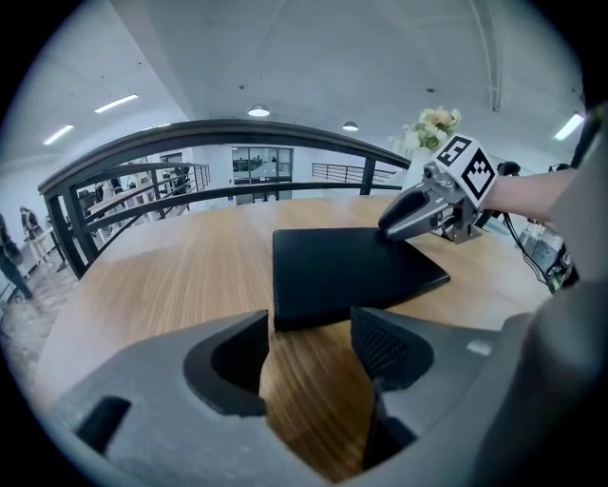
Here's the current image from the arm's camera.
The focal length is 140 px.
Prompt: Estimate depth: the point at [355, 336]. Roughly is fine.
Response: 8 cm

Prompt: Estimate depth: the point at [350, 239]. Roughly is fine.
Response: 16 cm

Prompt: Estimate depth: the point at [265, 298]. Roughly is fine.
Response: 13 cm

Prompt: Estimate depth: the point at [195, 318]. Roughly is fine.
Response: 10 cm

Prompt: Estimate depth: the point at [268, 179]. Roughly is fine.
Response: 623 cm

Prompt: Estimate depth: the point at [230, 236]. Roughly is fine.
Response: 23 cm

